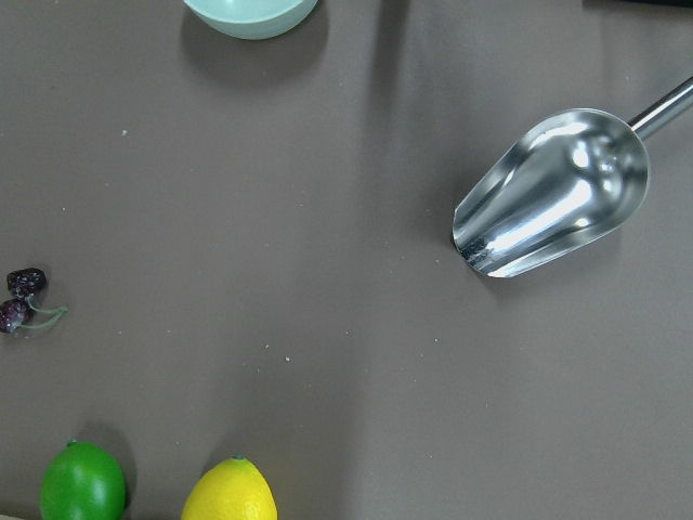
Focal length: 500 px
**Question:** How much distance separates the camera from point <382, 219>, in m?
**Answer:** 0.413 metres

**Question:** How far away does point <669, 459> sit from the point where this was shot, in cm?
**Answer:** 36.6 centimetres

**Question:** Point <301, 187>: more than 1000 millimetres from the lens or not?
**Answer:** no

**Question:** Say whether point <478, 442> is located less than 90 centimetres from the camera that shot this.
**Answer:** yes

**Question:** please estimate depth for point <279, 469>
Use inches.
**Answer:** 15.1 inches

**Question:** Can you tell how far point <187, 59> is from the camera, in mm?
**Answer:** 452 millimetres

